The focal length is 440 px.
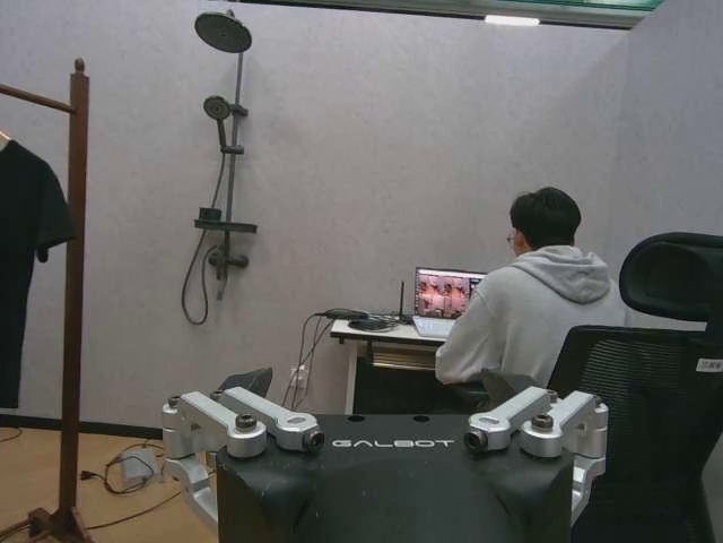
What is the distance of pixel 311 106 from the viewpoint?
6.908 ft

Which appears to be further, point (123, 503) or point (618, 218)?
point (618, 218)

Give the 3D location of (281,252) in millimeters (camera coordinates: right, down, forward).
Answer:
(-356, -103, 2148)

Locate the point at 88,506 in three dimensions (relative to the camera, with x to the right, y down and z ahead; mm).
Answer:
(-994, 866, 1633)

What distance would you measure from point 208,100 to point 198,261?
0.751m

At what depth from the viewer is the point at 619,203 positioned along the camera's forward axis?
2.014 metres

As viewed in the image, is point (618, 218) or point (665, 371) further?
point (618, 218)

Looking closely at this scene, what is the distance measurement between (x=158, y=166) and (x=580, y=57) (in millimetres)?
2073

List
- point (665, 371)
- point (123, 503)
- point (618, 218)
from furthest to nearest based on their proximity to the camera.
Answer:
point (618, 218) → point (123, 503) → point (665, 371)

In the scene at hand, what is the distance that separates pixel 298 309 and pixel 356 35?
1.332 meters

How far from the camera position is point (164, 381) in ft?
7.213

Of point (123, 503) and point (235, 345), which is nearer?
point (123, 503)

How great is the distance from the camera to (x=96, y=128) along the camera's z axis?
211.7 centimetres

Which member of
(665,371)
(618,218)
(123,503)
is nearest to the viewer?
(665,371)

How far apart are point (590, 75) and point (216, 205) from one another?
6.166 ft

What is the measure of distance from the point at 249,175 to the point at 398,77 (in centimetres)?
85.0

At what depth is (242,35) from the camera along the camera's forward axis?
175.3 centimetres

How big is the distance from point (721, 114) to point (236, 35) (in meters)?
1.765

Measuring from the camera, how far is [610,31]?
2.028 metres

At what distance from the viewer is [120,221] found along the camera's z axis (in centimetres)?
216.1

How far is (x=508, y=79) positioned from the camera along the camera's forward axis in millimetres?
2071

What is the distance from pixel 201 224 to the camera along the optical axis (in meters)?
2.014

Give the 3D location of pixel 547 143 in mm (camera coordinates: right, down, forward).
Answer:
(909, -620, 2083)
